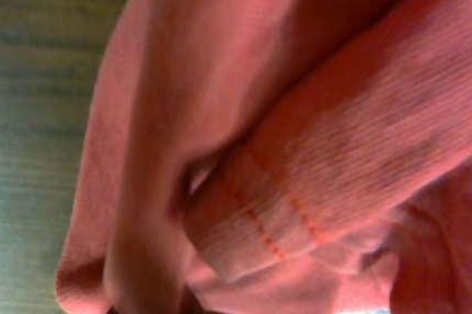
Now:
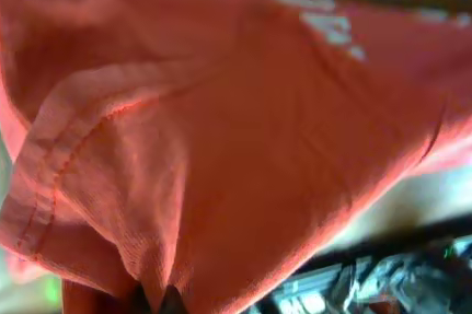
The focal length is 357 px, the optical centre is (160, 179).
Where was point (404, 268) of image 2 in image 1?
out of view
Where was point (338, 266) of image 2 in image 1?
out of view
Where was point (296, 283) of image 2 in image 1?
out of view
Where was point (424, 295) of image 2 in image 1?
out of view
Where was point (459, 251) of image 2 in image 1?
out of view
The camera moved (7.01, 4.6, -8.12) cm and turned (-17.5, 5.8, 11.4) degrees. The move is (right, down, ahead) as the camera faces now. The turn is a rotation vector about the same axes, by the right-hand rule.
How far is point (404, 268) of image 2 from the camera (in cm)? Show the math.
Match in image 1: out of view, so can't triangulate
Depth ~ 46.4 cm
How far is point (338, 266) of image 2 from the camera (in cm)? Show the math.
Match in image 1: out of view, so can't triangulate
Depth ~ 45.3 cm
